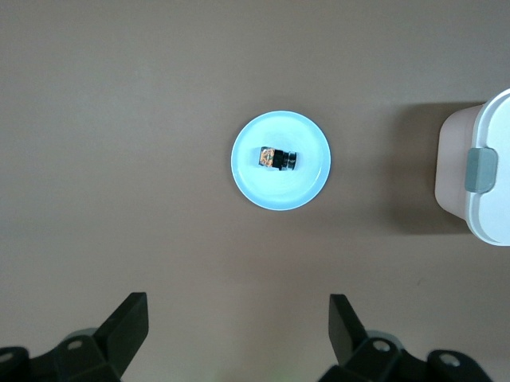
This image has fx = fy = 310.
The approach-axis offset between the TCP and the light blue plate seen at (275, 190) is 0.439 meters.
Depth aside, aligning with the light blue plate needs a move of 0.044 meters right and 0.031 meters up.
